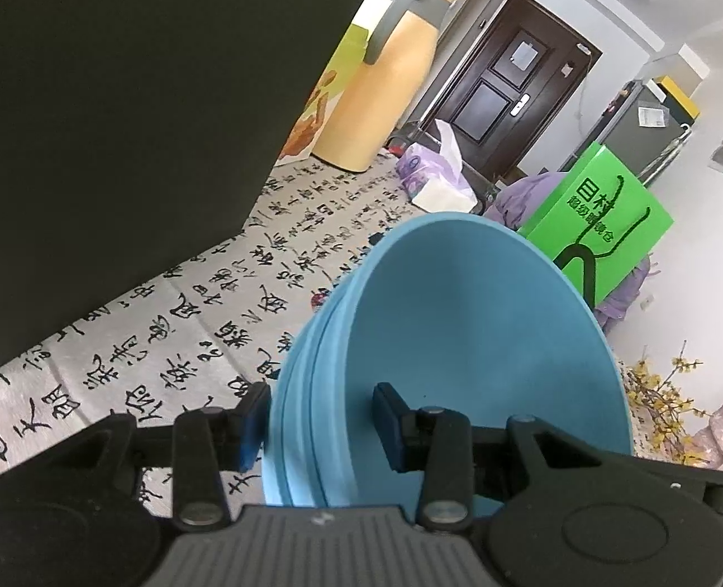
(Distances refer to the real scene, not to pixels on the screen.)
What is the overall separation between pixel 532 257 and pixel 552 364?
0.178ft

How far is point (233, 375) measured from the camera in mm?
271

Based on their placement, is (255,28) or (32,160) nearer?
(32,160)

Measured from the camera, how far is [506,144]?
4624mm

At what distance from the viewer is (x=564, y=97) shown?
13.493 feet

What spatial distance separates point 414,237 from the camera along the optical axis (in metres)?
0.154

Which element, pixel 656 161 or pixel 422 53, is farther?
pixel 656 161

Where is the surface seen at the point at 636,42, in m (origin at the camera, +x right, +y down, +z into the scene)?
(3.258, -2.838, 3.380)

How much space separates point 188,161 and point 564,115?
16.761 feet

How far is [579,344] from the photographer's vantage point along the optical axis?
177 millimetres

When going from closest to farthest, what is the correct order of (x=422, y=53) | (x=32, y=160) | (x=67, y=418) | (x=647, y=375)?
(x=32, y=160)
(x=67, y=418)
(x=422, y=53)
(x=647, y=375)

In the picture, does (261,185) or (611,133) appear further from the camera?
(611,133)

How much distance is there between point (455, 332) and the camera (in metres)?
0.194

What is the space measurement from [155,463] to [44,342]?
18.5cm

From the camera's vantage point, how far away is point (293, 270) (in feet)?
1.266

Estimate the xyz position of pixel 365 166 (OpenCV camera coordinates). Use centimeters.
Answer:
(0.8, -19.8, 63.5)

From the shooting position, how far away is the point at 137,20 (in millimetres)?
122

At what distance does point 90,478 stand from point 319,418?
55 mm

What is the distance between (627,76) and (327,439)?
5.366 meters

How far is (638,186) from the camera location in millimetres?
538

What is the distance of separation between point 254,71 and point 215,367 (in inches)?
7.58

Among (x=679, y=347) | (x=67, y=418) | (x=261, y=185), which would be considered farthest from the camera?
(x=679, y=347)

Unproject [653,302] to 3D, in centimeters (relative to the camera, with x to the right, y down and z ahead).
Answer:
(155.5, 5.1, 181.4)
